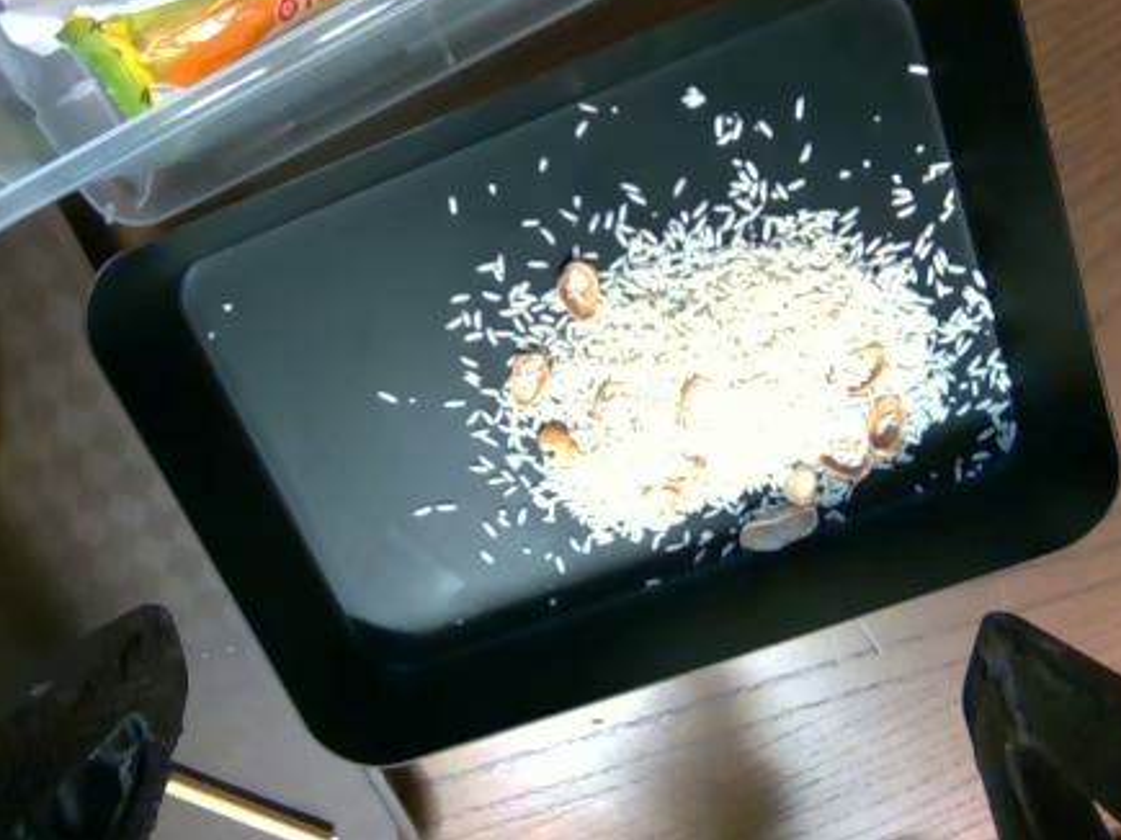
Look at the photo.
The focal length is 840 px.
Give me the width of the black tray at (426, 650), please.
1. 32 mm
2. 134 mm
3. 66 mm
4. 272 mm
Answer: 4. 272 mm
